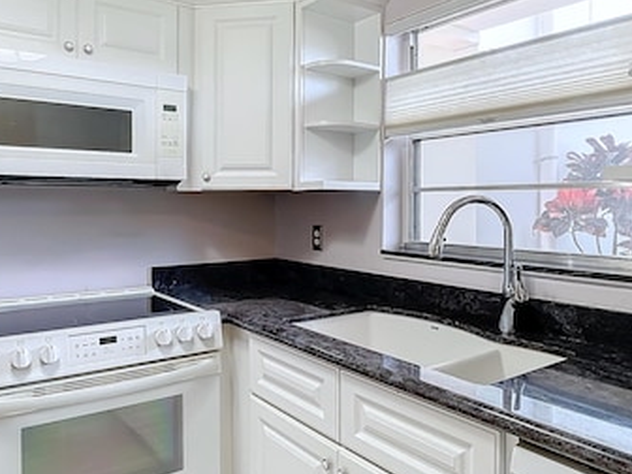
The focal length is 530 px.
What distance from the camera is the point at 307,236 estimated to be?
2.58 meters

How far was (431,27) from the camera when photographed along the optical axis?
82.5 inches

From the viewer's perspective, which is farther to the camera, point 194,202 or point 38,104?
point 194,202

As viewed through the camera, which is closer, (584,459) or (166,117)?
(584,459)

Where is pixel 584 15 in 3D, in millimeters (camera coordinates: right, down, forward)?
(820, -688, 1669)

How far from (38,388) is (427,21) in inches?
71.9

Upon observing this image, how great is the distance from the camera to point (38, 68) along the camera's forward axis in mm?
1658

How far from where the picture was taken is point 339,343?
5.07 ft

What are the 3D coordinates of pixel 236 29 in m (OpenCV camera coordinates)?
(-0.33, -0.84, 2.06)

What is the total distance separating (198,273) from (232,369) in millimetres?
644

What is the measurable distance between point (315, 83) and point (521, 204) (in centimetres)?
90

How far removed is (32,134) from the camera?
66.3 inches

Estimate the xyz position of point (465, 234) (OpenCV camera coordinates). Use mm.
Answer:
(552, -20, 2061)

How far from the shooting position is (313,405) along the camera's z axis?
5.19 ft

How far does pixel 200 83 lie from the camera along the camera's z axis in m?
2.07

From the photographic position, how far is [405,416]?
4.24 feet

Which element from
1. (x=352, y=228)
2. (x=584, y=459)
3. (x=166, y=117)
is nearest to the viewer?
(x=584, y=459)

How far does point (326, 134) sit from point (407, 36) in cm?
53

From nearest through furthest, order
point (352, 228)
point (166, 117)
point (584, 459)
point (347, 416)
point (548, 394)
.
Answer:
point (584, 459), point (548, 394), point (347, 416), point (166, 117), point (352, 228)

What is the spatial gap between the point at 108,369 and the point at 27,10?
1.22 meters

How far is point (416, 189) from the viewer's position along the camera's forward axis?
7.36ft

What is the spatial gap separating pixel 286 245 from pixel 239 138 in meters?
0.76

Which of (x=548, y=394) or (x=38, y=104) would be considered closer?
(x=548, y=394)
